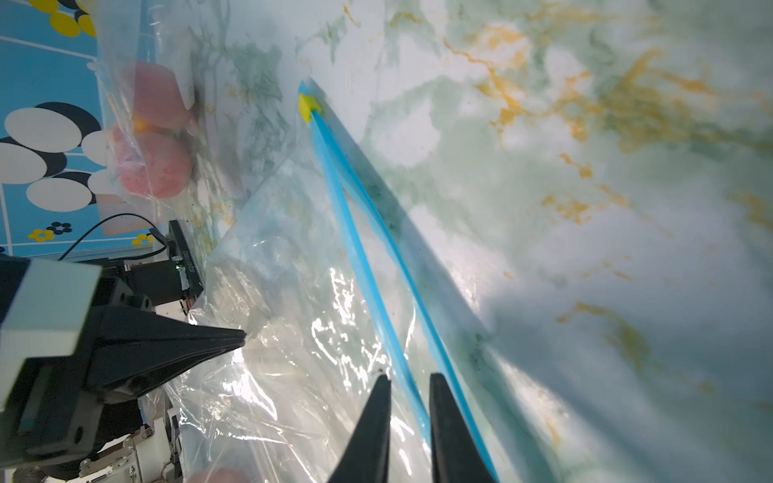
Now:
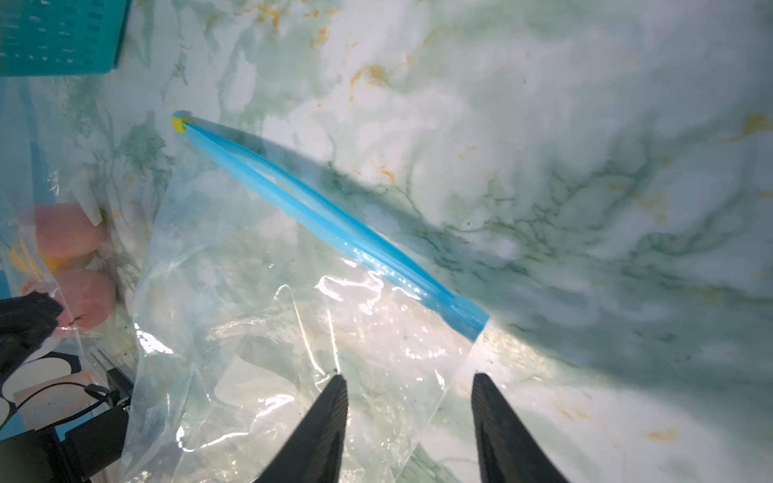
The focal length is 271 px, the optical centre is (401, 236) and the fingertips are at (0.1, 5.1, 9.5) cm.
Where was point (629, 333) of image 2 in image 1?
out of view
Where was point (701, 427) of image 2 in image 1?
out of view
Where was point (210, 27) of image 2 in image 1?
[397, 23]
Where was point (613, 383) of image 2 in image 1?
out of view
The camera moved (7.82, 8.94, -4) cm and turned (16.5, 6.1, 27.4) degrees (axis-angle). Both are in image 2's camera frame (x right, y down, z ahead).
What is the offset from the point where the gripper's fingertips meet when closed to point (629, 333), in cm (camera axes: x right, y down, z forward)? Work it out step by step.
Same point in image 1: out of view, so can't triangulate
Depth ~ 9.7 cm
Right of the camera ~ 8.2 cm
Down from the camera ~ 3.3 cm
From the fingertips = (right, down, depth) - fingertips = (8.2, 3.3, 9.7) - (0.1, 5.1, 9.5) = (8.1, -1.8, 0.2) cm
Between the fingers? no
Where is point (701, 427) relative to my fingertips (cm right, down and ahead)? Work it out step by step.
Same point in image 1: out of view, so can't triangulate
Depth ~ 9.2 cm
Right of the camera ~ 10.2 cm
Down from the camera ~ 6.1 cm
From the fingertips = (right, down, depth) - fingertips = (10.2, 6.1, 9.2) - (0.1, 5.1, 9.5) = (10.1, 1.0, -0.3) cm
Between the fingers? no
